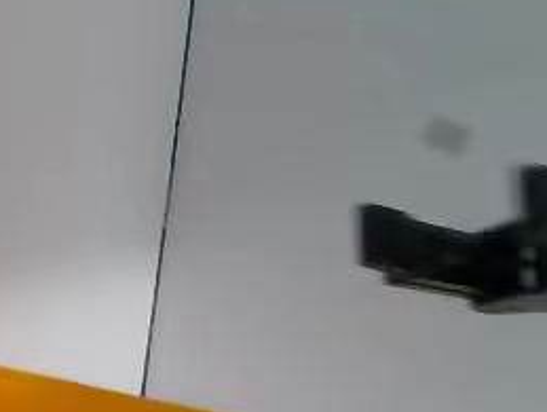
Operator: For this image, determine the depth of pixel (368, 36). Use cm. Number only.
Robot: 89
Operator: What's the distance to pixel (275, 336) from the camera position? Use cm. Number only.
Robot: 92
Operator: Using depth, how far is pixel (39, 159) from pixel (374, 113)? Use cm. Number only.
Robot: 25
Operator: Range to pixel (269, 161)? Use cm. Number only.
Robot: 92
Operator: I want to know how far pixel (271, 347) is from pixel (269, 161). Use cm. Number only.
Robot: 13
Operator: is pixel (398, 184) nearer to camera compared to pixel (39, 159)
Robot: No
